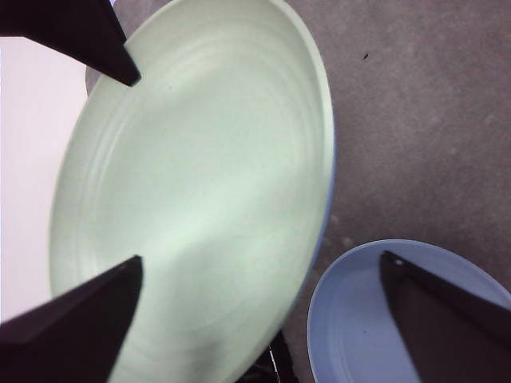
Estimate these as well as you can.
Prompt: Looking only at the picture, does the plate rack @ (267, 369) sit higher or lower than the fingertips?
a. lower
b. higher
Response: a

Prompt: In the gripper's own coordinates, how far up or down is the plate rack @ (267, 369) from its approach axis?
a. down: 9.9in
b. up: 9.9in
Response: a

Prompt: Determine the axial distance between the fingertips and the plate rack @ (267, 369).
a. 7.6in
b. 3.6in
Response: a

